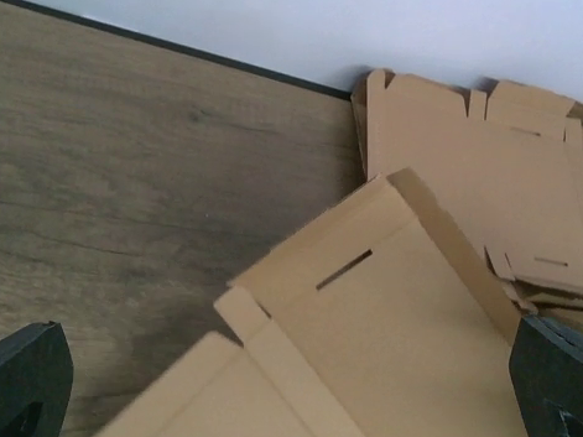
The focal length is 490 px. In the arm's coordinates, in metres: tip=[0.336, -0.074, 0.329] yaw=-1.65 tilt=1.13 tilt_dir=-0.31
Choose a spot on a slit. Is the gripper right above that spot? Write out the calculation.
Slit: at (367, 254)
Where the gripper would land: below the image
Error right in the image ~ 0.124 m
Error up in the image ~ 0.116 m
Image right, in the arm's axes = (cos(yaw), sin(yaw)) = (cos(-1.65), sin(-1.65)) = (-0.079, -0.997)
Image up, in the arm's axes = (-sin(yaw), cos(yaw)) = (0.997, -0.079)
Move = error right * image right + error up * image up = 0.124 * (-0.079, -0.997) + 0.116 * (0.997, -0.079) = (0.106, -0.133) m
Target = tip + move = (0.336, -0.074) + (0.106, -0.133) = (0.442, -0.207) m
Length of the move = sqrt(0.106**2 + (-0.133)**2) = 0.170 m
Lined up (within 0.02 m)? 0.170 >= 0.02, so no
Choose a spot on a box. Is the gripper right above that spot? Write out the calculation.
Box: at (285, 396)
Where the gripper would land: below the image
Error right in the image ~ 0.087 m
Error up in the image ~ 0.037 m
Image right, in the arm's axes = (cos(yaw), sin(yaw)) = (cos(-1.65), sin(-1.65)) = (-0.079, -0.997)
Image up, in the arm's axes = (-sin(yaw), cos(yaw)) = (0.997, -0.079)
Move = error right * image right + error up * image up = 0.087 * (-0.079, -0.997) + 0.037 * (0.997, -0.079) = (0.030, -0.090) m
Target = tip + move = (0.336, -0.074) + (0.030, -0.090) = (0.366, -0.164) m
Length of the move = sqrt(0.030**2 + (-0.090)**2) = 0.095 m
Lined up (within 0.02 m)? 0.095 >= 0.02, so no
